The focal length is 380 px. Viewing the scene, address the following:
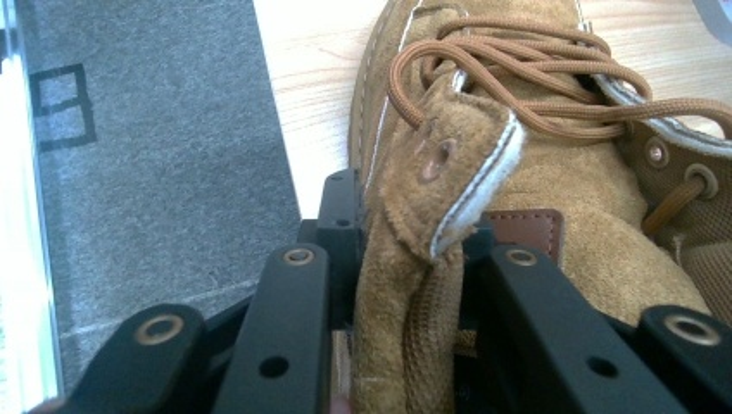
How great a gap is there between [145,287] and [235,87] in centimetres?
48.7

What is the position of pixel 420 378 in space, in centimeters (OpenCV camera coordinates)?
(1.1, 3.3, 7.3)

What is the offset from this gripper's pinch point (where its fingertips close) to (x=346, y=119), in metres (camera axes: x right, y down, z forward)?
(-0.016, -0.045, 0.106)

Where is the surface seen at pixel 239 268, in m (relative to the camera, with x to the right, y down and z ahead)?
(-0.271, 0.131, 0.802)

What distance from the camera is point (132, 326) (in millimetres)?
60

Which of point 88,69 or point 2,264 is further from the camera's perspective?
point 88,69

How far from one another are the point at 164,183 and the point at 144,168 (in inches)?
2.35

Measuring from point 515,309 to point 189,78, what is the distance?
97.8 centimetres

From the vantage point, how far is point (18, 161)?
30.91 inches

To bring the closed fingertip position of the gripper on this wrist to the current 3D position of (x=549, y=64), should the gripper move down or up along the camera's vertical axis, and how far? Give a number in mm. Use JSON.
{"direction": "up", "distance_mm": 58}

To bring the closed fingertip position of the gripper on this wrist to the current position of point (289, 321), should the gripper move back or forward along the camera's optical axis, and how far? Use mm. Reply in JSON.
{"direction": "back", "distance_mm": 48}

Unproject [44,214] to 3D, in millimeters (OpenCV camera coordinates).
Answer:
(-685, 16, 790)

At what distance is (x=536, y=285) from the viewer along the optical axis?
68 mm

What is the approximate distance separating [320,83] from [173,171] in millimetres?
732

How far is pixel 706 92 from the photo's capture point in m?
0.238

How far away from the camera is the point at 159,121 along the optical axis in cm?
85.0

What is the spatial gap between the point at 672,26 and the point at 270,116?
0.764m

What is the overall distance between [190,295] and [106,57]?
59.5cm

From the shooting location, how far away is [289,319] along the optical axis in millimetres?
60

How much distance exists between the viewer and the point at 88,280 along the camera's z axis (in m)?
0.774

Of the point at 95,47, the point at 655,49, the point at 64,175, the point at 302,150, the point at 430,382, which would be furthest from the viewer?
the point at 95,47

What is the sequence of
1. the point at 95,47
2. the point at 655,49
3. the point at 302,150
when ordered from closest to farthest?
the point at 302,150, the point at 655,49, the point at 95,47

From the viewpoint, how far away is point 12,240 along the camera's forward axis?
75.3cm

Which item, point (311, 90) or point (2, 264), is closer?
point (311, 90)

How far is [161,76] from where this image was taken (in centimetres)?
87.1

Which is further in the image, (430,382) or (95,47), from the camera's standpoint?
(95,47)

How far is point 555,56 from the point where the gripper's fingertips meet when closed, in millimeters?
119
